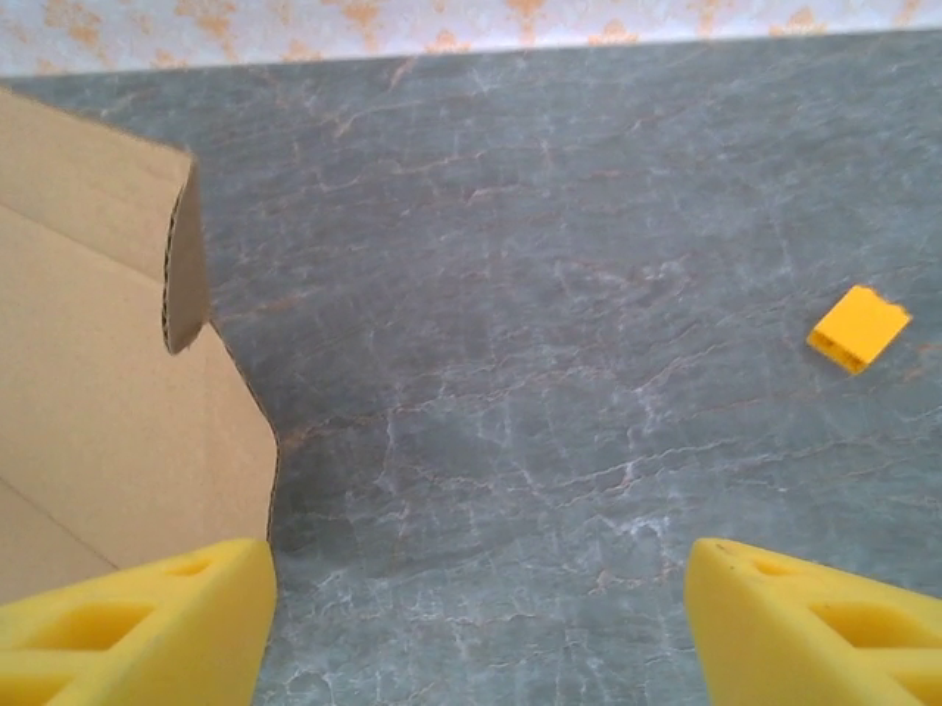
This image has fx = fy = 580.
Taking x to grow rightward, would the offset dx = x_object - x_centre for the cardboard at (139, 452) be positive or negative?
Negative
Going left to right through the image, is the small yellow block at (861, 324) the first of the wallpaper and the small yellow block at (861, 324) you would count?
No
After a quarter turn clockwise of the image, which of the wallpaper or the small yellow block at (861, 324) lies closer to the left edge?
The small yellow block
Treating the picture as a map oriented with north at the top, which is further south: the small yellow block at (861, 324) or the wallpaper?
The small yellow block
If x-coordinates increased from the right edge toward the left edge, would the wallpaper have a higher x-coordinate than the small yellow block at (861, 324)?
Yes
